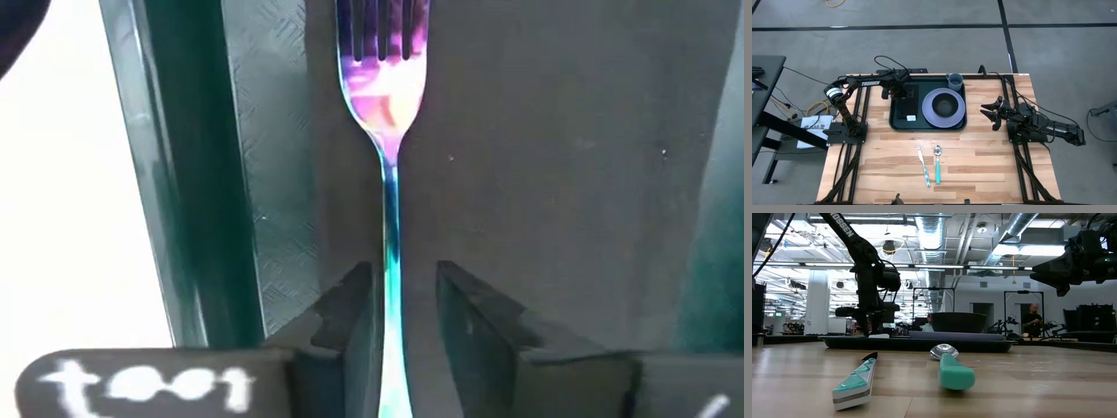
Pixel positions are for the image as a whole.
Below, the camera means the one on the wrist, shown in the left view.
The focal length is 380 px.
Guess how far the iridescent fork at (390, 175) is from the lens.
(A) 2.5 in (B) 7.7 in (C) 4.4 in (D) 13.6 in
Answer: (C)
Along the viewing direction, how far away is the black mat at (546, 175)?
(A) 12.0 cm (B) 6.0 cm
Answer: (A)
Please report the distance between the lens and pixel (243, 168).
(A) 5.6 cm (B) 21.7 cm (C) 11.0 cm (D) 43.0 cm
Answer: (C)
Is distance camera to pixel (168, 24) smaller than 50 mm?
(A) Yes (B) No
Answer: (B)
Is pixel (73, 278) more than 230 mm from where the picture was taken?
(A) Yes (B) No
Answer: (B)
